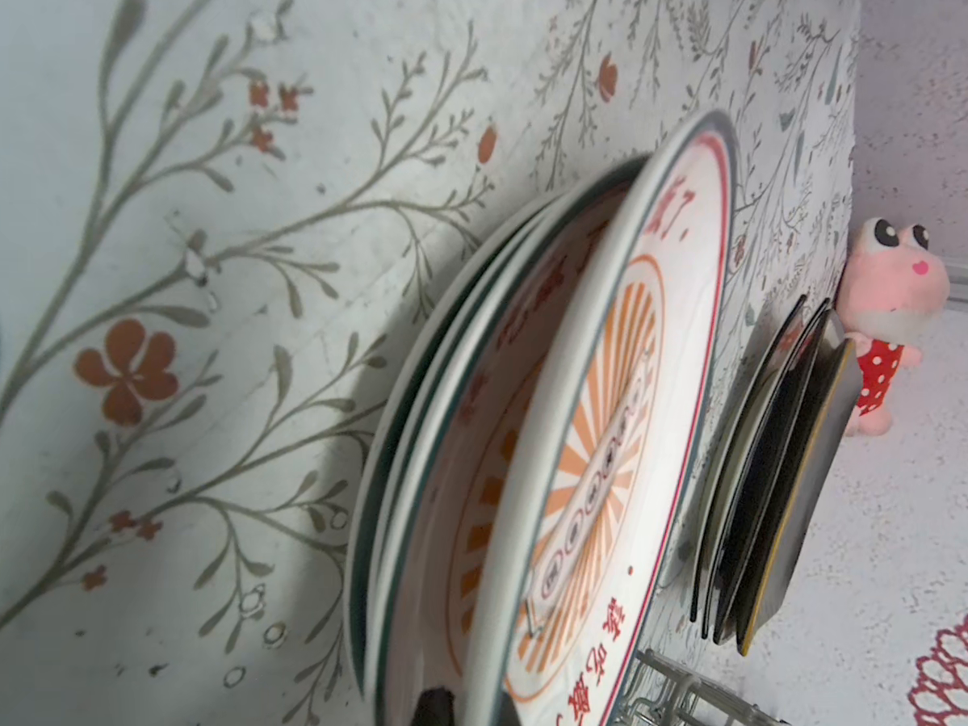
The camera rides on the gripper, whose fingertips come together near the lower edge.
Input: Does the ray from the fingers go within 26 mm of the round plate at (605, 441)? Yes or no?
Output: no
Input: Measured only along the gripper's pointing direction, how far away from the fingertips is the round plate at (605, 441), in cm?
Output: about 7.6 cm
